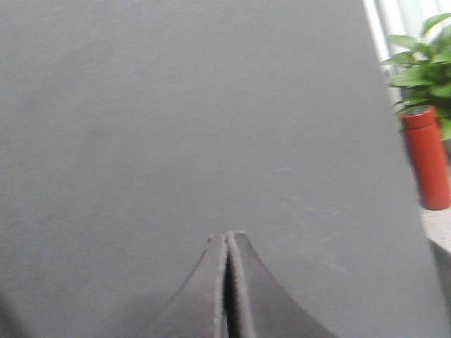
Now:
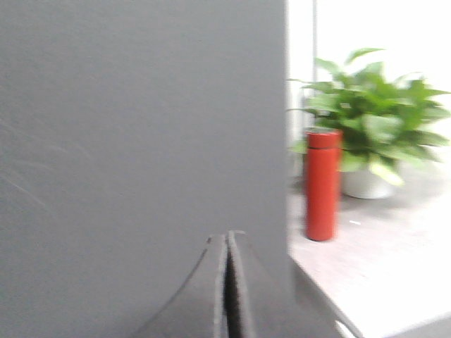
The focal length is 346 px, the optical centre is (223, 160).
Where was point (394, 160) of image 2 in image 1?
out of view
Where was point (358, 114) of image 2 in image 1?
[448, 81]
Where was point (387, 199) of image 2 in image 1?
out of view
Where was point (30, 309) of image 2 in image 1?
hidden
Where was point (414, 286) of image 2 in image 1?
out of view
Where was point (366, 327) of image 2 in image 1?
out of view
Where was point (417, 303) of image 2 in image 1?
out of view
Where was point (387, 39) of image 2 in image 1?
out of view
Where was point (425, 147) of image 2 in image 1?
out of view
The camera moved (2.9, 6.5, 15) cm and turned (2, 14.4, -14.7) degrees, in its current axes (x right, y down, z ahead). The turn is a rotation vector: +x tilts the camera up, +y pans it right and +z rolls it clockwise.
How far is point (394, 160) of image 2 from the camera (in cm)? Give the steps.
In image 1: out of view, so can't triangulate
Depth ≈ 84.3 cm
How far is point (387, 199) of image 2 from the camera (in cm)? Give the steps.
In image 1: out of view, so can't triangulate
Depth ≈ 94.9 cm
